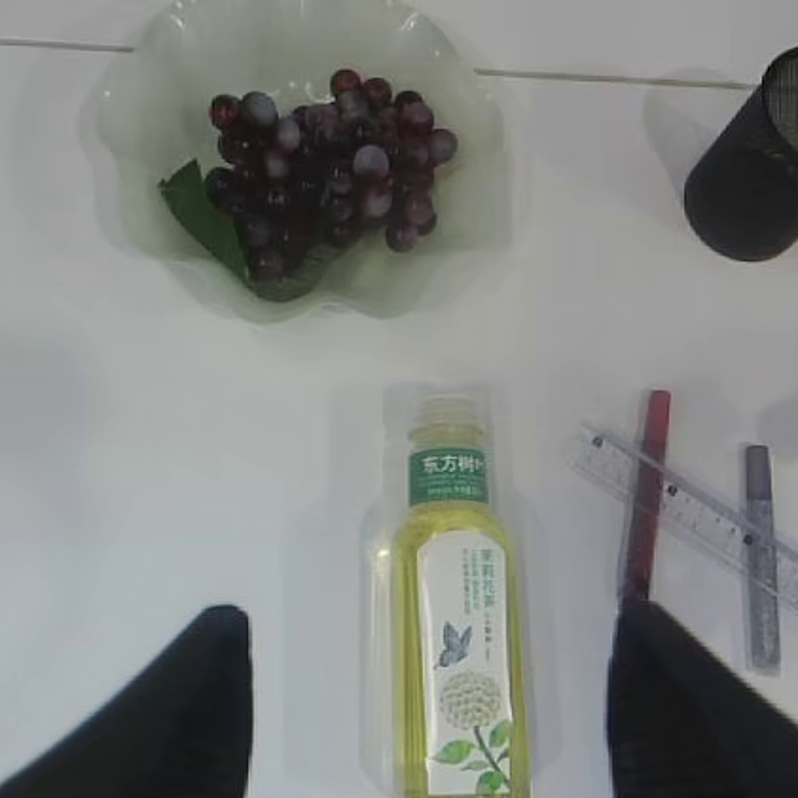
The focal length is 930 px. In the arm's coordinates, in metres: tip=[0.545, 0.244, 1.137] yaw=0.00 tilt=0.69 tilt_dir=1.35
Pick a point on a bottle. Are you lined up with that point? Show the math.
Bottle: at (461, 719)
Spot straight below the gripper: (290, 701)
Gap right in the picture ≈ 0.074 m
Gap up in the picture ≈ -0.008 m
Picture right, in the arm's axes = (cos(yaw), sin(yaw)) = (cos(0.00), sin(0.00)) = (1.000, 0.000)
Picture up, in the arm's axes = (-sin(yaw), cos(yaw)) = (0.000, 1.000)
Move = gap right × picture right + gap up × picture up = 0.074 × (1.000, 0.000) + (-0.008) × (0.000, 1.000) = (0.074, -0.008) m
New position = tip + move = (0.545, 0.244) + (0.074, -0.008) = (0.619, 0.236) m
Length of the move = √(0.074² + (-0.008)²) = 0.074 m
Lined up (within 0.02 m)? 0.074 ≥ 0.02, so no
